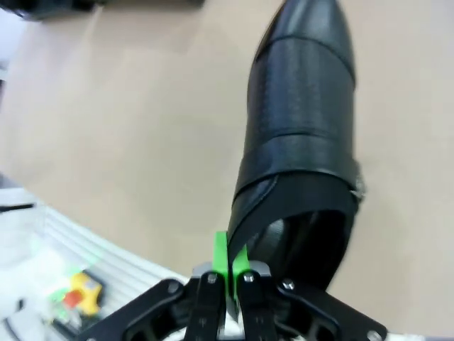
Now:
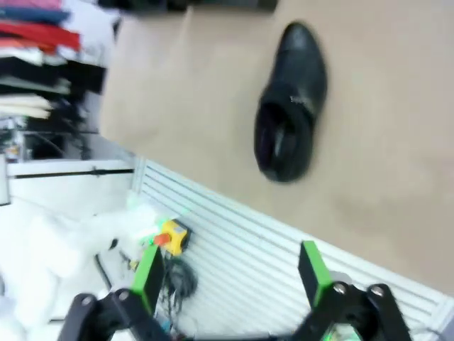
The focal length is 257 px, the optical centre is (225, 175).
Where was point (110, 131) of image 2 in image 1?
[3, 163]
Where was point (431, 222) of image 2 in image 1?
[412, 264]
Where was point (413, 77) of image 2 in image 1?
[390, 91]
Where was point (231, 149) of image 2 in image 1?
[144, 191]
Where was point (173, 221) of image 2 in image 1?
[83, 273]
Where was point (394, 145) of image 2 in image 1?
[369, 179]
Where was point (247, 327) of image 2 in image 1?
out of view
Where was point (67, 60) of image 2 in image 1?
out of view
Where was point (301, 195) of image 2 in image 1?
hidden
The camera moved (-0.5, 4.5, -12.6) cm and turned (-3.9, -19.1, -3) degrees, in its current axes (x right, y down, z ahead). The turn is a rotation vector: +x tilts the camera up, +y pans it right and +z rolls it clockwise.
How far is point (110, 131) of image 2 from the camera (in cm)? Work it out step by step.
Same point in image 1: (3, 163)
Lens distortion: too large to triangulate
Depth: about 73.4 cm
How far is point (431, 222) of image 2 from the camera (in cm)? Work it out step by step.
Same point in image 1: (412, 264)
Lens distortion: too large to triangulate
Depth: about 29.8 cm
